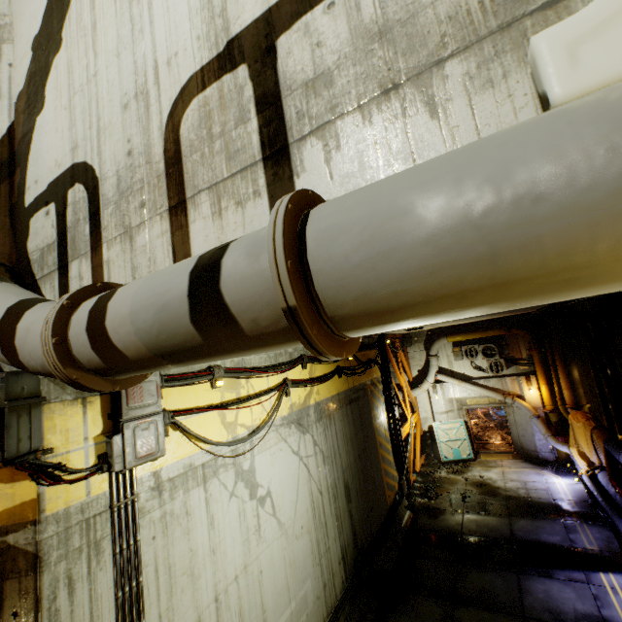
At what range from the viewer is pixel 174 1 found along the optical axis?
2334 mm

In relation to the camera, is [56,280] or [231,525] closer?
[56,280]

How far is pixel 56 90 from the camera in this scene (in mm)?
3209

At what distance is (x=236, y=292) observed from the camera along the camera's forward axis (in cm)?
110

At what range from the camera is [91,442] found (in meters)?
3.59

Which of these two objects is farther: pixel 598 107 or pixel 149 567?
pixel 149 567

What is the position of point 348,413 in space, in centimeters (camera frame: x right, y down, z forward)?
(117, 322, 976)

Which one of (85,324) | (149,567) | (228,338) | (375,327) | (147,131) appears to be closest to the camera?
(375,327)

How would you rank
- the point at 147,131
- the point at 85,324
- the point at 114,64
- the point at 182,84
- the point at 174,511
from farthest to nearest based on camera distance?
the point at 174,511 → the point at 114,64 → the point at 147,131 → the point at 182,84 → the point at 85,324

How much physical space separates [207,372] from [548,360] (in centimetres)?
1719

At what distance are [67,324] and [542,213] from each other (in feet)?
6.73

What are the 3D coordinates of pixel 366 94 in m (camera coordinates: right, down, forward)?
(0.28, -1.07, 1.53)

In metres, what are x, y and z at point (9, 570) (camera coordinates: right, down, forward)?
(-2.89, 2.49, 2.98)

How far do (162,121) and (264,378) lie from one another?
5.08m

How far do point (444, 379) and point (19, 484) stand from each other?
17.6 metres

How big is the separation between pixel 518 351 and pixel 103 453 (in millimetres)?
18255

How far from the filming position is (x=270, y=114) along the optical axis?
1.82m

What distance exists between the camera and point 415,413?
17.5 metres

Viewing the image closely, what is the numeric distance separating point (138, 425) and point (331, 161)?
12.8ft

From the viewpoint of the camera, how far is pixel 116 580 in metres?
3.50

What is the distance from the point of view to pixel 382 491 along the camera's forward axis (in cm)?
1089

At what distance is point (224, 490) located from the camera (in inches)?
200

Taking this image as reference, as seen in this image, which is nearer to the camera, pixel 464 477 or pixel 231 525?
pixel 231 525
